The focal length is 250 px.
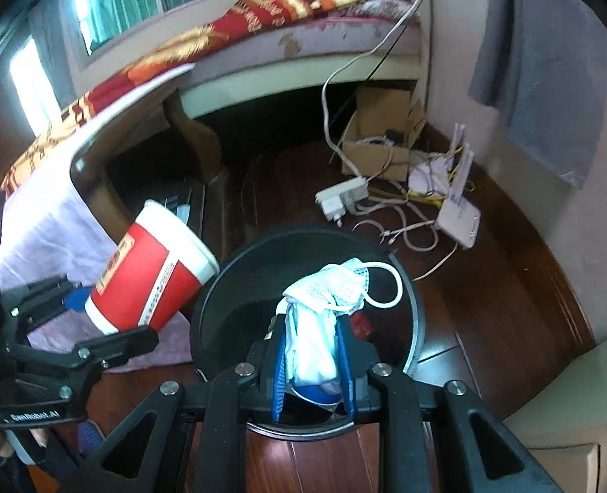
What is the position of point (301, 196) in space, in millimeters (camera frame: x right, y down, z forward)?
(-6, -145, 716)

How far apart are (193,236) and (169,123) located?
57.1 cm

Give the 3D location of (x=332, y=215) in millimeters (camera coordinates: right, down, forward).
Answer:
(71, -77, 604)

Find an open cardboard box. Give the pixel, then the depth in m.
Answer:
(382,140), 0.771 m

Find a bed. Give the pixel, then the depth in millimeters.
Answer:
(308, 54), 557 millimeters

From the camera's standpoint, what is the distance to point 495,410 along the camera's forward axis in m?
0.289

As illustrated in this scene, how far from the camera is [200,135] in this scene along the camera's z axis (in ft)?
1.940

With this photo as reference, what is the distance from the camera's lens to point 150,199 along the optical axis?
696mm

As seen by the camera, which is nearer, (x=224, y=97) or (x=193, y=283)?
(x=193, y=283)

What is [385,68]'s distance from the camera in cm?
62.1

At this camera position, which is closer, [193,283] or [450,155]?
[193,283]

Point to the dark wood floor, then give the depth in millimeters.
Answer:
(489, 262), 488 millimeters

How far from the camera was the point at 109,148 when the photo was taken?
174 millimetres

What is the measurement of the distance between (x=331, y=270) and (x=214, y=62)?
0.698 metres

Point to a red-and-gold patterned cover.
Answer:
(234, 26)

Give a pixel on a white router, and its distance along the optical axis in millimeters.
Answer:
[457, 217], 532 millimeters

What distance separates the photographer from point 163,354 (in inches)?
15.28

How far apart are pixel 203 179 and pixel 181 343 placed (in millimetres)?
489

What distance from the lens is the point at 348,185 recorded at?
621mm

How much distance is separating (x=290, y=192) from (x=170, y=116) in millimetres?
415

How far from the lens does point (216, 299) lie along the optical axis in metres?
0.281

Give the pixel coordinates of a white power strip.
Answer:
(342, 198)
